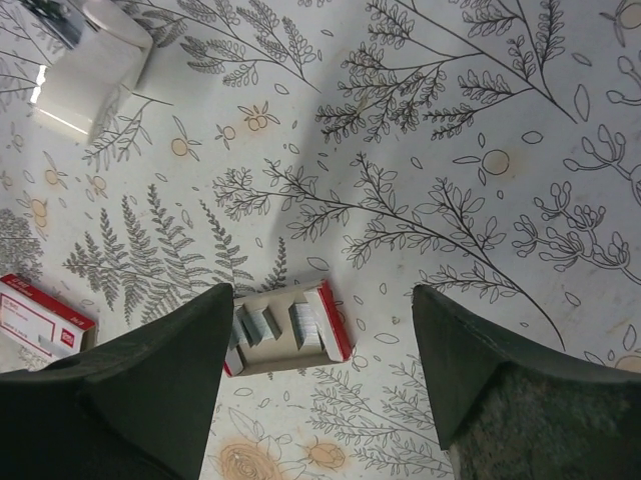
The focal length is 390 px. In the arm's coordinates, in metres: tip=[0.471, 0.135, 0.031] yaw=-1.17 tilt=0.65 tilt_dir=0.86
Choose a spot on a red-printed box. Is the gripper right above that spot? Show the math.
Red-printed box: pixel (34, 319)
Going straight down, the gripper lands at: (340, 270)
Gap right in the image ≈ -0.190 m
Gap up in the image ≈ -0.050 m
Image right, in the arm's axes = (cos(yaw), sin(yaw)) = (cos(-1.17), sin(-1.17)) = (0.390, -0.921)
Image up, in the arm's axes = (-sin(yaw), cos(yaw)) = (0.921, 0.390)
Move = gap right × image right + gap up × image up = -0.190 × (0.390, -0.921) + (-0.050) × (0.921, 0.390) = (-0.120, 0.155) m
Target = tip + move = (0.471, 0.135) + (-0.120, 0.155) = (0.351, 0.290) m
Distance to move = √((-0.120)² + 0.155²) = 0.196 m
Lined up (within 0.02 m)? 0.196 ≥ 0.02, so no
